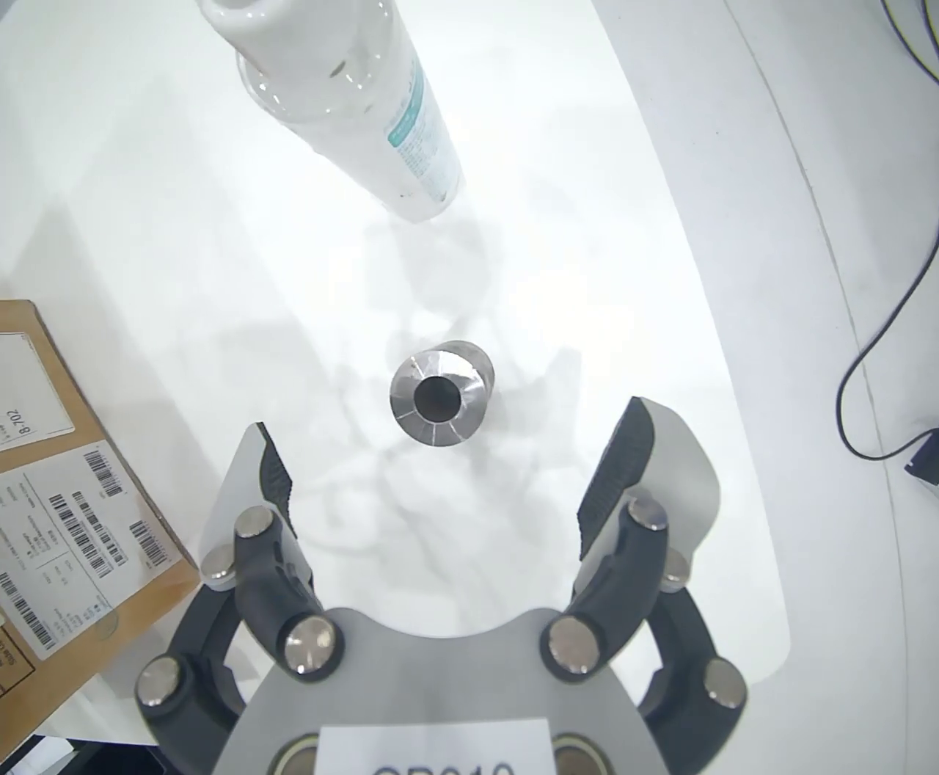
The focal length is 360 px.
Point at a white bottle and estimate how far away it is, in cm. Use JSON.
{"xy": [351, 95], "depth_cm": 7.2}
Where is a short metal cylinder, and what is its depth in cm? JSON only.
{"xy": [439, 400], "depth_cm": 13.1}
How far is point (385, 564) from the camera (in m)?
0.213
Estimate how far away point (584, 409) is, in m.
0.169
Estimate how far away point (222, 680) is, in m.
0.066
